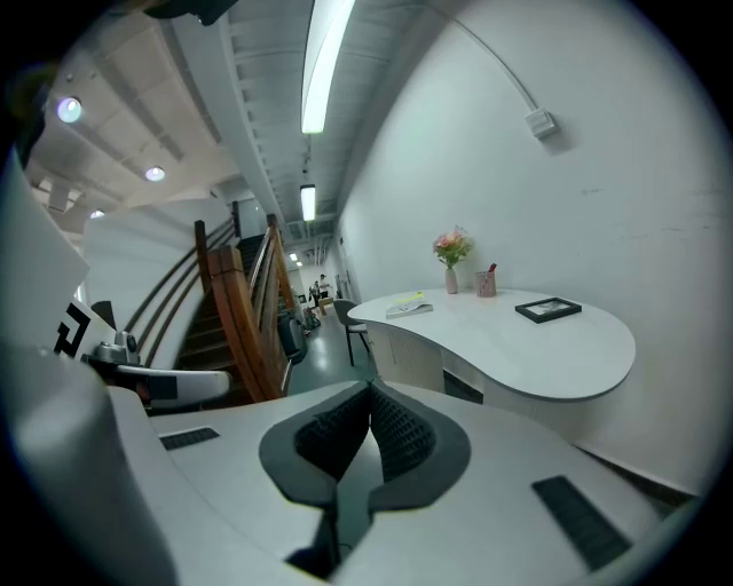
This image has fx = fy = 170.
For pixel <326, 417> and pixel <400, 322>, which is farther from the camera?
pixel <400, 322>

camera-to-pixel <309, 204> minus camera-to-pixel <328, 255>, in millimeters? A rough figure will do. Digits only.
-2192

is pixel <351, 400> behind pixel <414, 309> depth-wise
nope

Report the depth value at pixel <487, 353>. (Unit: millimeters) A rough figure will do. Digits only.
291

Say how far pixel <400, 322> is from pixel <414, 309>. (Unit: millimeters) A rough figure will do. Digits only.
94

